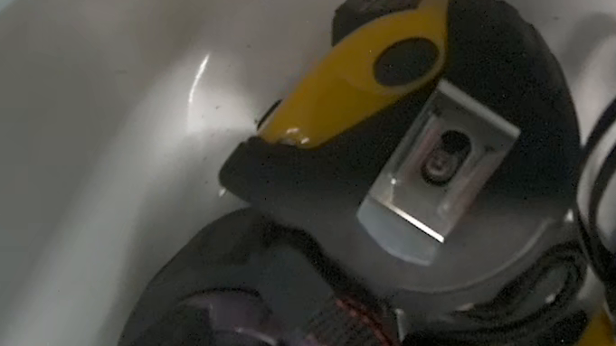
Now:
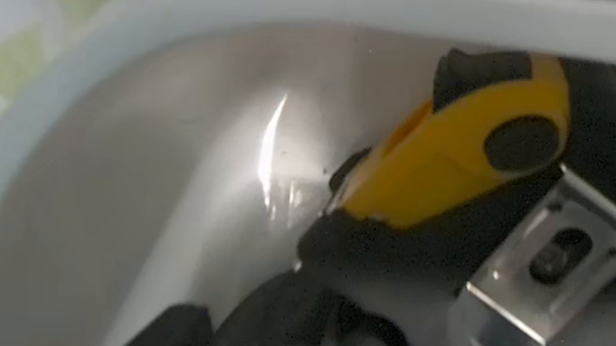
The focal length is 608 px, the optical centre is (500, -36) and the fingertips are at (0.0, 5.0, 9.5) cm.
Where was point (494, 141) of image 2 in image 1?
[382, 62]
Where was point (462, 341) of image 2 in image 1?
[370, 244]
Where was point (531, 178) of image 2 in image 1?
[416, 92]
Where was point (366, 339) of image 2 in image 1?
[285, 250]
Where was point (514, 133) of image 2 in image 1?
[399, 54]
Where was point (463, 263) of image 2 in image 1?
[364, 174]
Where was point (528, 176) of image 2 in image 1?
[413, 91]
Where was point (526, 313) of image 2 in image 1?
[423, 213]
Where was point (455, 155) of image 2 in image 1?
[350, 79]
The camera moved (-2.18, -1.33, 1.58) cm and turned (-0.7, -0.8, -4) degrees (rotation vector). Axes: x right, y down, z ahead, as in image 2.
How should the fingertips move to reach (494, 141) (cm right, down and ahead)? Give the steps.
In image 1: (382, 62)
Lens distortion: small
Without the rotation = (382, 62) rotated by (0.7, 0.8, 4) degrees = (385, 46)
Disparity in x = 385 − 494 = -109 px
Pixels from centre = 385 − 500 = -115 px
Depth = (focal length × move right − pixels from centre × move ahead) / disparity = (608 × (-2.18) − (-115) × 1.58) / (-109) = (-1325.44 − (-181.7)) / (-109) = -1143.74 / (-109) = 10.5 cm
Right of the camera ≈ -0.1 cm
Down from the camera ≈ 2.9 cm
Offset = (right, down, depth) − fingertips = (-0.1, 2.9, 10.5) − (0.0, 5.0, 9.5) = (-0.1, -2.1, 1.0) cm
If I closed now, would that point be between the fingertips? no
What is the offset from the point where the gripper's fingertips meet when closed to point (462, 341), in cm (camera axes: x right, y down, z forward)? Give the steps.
In image 1: (370, 244)
Lens distortion: small
Without the rotation = (370, 244) rotated by (0.7, 0.8, 4) degrees = (361, 225)
Disparity in y = 225 − 341 = -116 px
Pixels from centre = 225 − (-36) = 261 px
Depth = (focal length × move down − pixels from centre × move ahead) / disparity = (608 × (-1.33) − 261 × 1.58) / (-116) = (-808.64 − 412.38) / (-116) = -1221.02 / (-116) = 10.5 cm
Right of the camera ≈ -0.6 cm
Down from the camera ≈ 6.1 cm
Offset = (right, down, depth) − fingertips = (-0.6, 6.1, 10.5) − (0.0, 5.0, 9.5) = (-0.6, 1.1, 1.0) cm
If I closed now, would that point be between the fingertips? maybe
